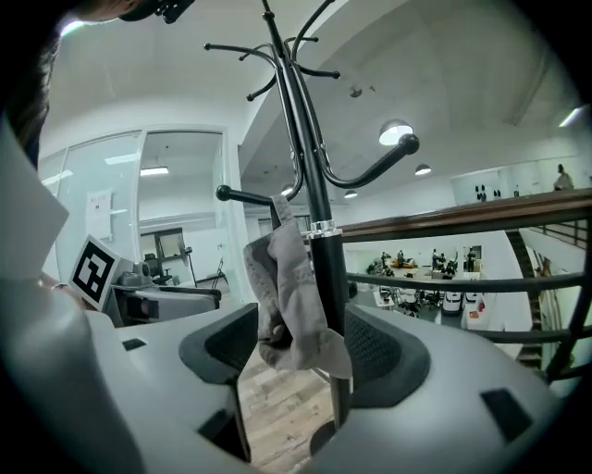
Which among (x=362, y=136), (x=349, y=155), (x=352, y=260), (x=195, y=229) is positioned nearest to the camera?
(x=362, y=136)

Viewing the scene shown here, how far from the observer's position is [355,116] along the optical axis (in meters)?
2.355

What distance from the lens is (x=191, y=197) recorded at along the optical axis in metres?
3.197

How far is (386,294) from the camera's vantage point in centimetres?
425.8

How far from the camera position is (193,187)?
127.12 inches

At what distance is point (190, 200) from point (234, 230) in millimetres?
3054

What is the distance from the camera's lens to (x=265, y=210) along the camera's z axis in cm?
468.9

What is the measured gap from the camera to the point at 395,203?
14.442ft

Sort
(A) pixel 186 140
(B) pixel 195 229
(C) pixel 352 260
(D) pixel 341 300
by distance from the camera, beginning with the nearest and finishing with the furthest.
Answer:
1. (D) pixel 341 300
2. (A) pixel 186 140
3. (B) pixel 195 229
4. (C) pixel 352 260

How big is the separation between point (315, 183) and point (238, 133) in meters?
1.832

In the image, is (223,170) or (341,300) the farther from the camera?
(223,170)

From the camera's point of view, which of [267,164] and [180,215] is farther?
[267,164]

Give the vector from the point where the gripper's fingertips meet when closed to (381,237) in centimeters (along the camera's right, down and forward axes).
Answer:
(31.4, -4.5, 35.4)

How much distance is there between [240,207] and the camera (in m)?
1.384

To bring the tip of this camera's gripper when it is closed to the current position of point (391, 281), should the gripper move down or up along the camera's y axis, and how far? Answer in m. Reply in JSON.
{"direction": "down", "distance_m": 0.121}

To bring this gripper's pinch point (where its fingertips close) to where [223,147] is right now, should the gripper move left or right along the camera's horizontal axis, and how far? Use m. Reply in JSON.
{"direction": "left", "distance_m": 0.819}

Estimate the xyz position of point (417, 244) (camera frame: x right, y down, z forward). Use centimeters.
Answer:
(489.4, 38.5, 461.8)

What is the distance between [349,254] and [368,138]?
5.593 metres

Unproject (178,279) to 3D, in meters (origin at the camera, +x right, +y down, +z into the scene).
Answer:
(-3.357, 1.248, 3.191)

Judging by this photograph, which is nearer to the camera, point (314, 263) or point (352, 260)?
point (314, 263)

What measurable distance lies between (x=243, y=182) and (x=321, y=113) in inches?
114.39

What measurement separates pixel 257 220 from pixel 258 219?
51 millimetres

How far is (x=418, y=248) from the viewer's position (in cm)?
457.7

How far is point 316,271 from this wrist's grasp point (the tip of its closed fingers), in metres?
0.100

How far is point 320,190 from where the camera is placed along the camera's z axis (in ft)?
0.637

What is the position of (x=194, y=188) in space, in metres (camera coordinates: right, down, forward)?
(-2.814, -1.296, 3.246)

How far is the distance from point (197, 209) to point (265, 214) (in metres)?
2.162
